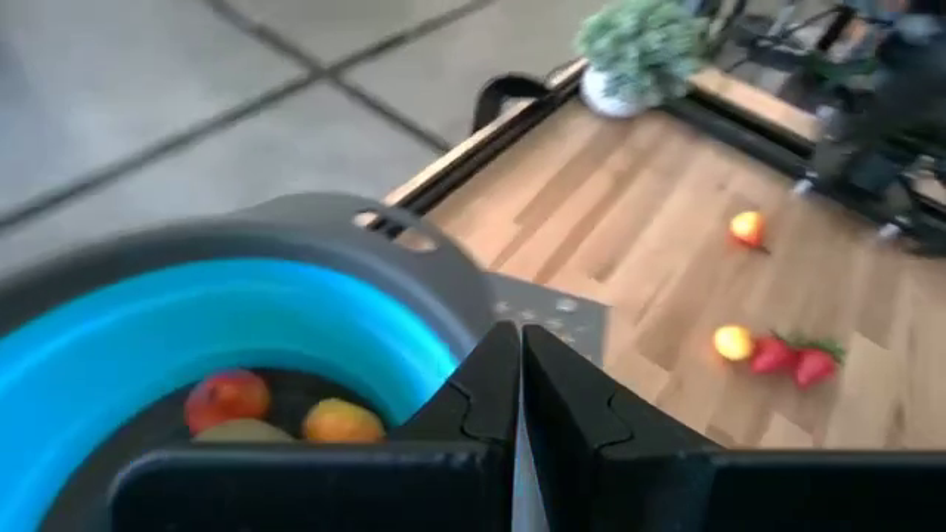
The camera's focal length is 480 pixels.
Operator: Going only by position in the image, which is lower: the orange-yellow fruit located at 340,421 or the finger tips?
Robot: the orange-yellow fruit located at 340,421
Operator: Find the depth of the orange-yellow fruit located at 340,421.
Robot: 19.1 cm
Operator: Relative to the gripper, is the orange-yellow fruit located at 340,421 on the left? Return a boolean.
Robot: true
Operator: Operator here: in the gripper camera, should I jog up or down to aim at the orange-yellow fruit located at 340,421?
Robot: down
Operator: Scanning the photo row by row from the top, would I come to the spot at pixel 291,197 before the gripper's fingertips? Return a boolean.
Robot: true
